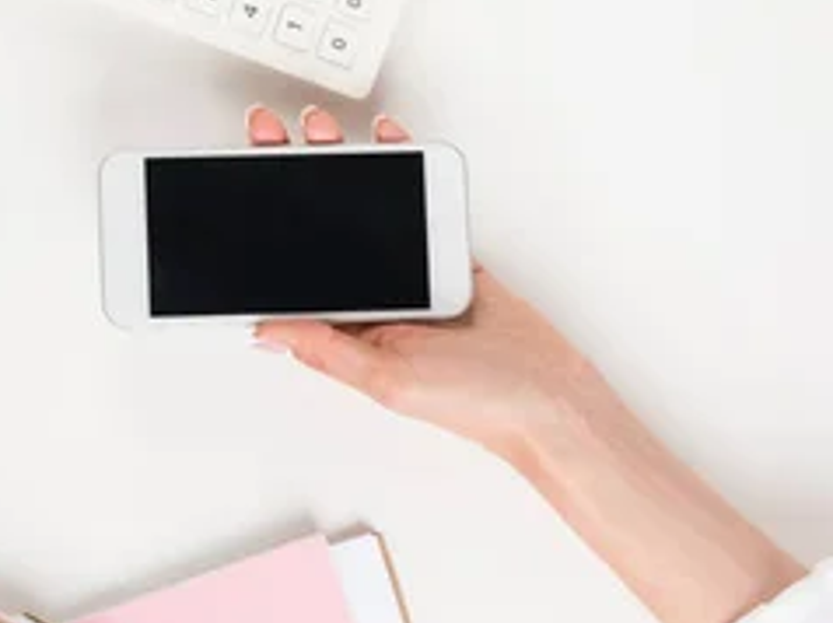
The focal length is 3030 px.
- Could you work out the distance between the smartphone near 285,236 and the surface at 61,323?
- Around 10 cm.
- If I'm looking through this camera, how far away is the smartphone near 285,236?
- Around 110 cm.
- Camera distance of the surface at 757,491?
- Around 114 cm.
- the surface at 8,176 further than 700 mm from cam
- Yes.
